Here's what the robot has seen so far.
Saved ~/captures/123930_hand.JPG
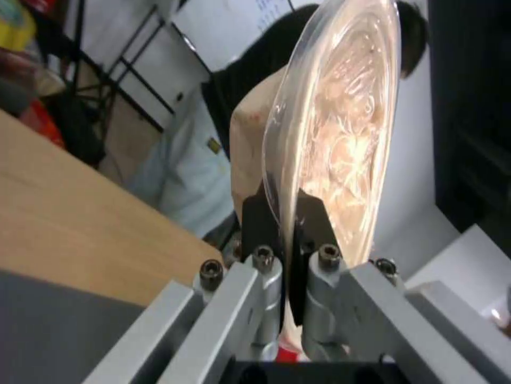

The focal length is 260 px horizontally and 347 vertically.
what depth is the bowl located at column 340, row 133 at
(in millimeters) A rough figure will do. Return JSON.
{"estimate_mm": 165}

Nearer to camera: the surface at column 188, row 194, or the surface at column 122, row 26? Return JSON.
{"estimate": "surface at column 188, row 194"}

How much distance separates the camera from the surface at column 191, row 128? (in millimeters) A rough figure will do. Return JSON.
{"estimate_mm": 985}

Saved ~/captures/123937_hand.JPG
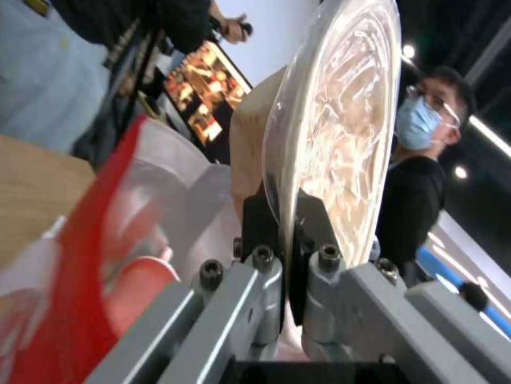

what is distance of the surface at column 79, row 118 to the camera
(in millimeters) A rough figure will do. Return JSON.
{"estimate_mm": 774}

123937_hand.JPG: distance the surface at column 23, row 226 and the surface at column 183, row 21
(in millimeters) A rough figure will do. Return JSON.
{"estimate_mm": 570}

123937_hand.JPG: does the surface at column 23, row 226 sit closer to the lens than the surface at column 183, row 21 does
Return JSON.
{"estimate": true}

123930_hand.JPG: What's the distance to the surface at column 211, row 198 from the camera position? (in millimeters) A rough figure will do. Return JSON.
{"estimate_mm": 1037}

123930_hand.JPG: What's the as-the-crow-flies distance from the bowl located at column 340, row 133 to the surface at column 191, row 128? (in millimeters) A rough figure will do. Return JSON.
{"estimate_mm": 886}

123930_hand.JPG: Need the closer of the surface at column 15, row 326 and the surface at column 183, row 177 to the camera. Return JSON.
{"estimate": "surface at column 15, row 326"}

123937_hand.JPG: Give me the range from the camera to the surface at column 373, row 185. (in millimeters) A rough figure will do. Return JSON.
{"estimate_mm": 191}

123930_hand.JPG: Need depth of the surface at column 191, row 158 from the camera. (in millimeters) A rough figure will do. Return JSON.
{"estimate_mm": 983}

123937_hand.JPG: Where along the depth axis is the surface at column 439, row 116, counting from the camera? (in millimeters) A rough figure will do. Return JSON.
{"estimate_mm": 907}

